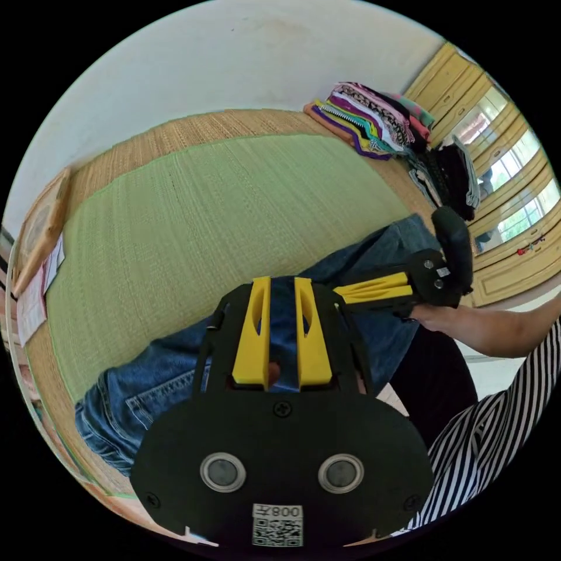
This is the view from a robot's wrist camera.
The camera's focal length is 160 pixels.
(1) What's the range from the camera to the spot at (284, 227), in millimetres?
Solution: Around 454 mm.
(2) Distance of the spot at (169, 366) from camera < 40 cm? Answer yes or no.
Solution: Yes.
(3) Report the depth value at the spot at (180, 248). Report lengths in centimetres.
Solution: Around 36.3 cm.
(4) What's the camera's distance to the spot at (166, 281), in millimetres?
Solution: Around 334 mm.
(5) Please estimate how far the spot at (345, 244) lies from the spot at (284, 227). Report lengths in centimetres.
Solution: Around 20.4 cm.
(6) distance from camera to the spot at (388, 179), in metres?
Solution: Around 0.790 m.
